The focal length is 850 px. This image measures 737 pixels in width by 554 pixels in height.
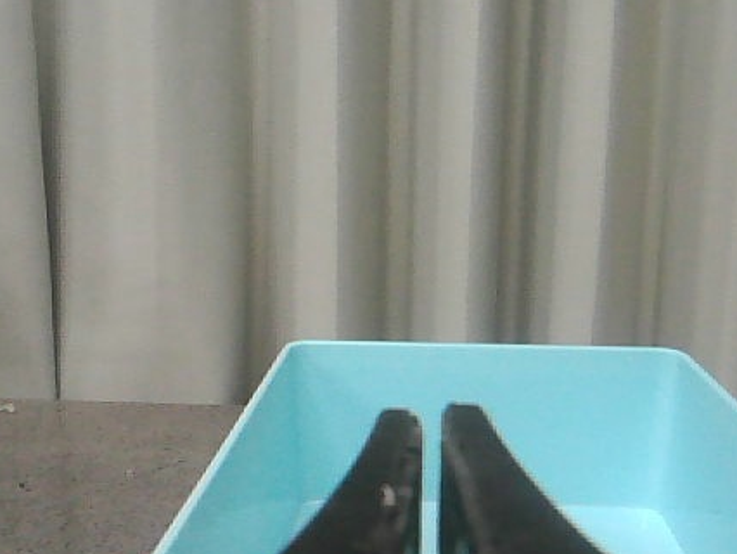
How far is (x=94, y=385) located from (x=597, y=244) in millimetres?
429

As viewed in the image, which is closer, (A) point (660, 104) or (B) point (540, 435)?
(B) point (540, 435)

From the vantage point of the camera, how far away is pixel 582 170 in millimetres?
661

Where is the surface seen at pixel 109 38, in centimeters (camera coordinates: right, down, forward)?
(-20.0, -18.5, 68.2)

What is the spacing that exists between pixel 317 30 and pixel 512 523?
62.8 centimetres

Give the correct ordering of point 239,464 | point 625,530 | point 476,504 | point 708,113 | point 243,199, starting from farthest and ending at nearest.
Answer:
point 243,199, point 708,113, point 625,530, point 239,464, point 476,504

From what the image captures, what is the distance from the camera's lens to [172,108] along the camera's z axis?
0.676 m

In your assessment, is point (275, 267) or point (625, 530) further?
point (275, 267)

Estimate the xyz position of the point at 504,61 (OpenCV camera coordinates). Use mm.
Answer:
(107, -170, 667)

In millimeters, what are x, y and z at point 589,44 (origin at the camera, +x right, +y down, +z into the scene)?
(170, -179, 645)

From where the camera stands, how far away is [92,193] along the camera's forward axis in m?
0.708

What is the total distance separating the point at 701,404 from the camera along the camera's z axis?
44.7 centimetres

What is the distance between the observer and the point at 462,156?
26.35 inches

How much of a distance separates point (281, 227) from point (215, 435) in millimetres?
176

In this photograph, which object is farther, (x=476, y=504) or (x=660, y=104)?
(x=660, y=104)

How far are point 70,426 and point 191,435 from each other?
0.094m

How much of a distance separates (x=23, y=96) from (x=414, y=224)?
32.3cm

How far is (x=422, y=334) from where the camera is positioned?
720mm

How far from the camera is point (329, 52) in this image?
0.664 m

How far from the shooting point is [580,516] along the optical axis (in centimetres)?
50.4

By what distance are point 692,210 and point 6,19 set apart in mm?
558

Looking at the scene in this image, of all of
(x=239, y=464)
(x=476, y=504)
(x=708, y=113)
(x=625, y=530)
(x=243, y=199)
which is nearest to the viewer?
(x=476, y=504)

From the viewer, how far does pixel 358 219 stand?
0.697 metres
